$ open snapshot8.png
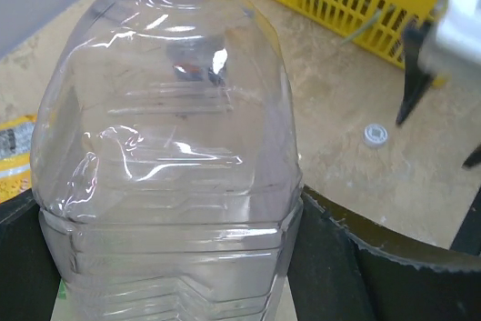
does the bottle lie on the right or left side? left
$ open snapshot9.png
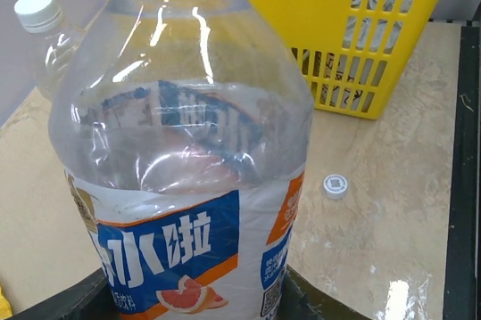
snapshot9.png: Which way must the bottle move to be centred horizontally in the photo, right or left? right
